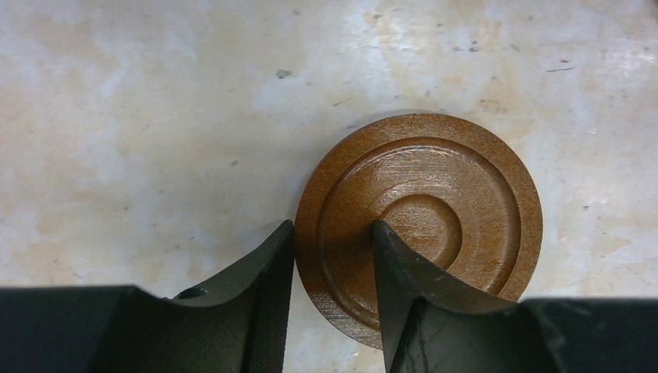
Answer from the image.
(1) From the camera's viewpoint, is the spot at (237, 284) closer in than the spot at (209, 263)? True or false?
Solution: True.
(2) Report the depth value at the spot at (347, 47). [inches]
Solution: 5.6 inches.
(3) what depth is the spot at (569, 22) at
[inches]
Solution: 5.6 inches.
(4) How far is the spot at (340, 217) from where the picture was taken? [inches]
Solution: 5.8 inches.
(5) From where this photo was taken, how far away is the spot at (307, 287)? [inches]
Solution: 6.0 inches.
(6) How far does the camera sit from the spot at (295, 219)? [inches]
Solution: 5.8 inches.
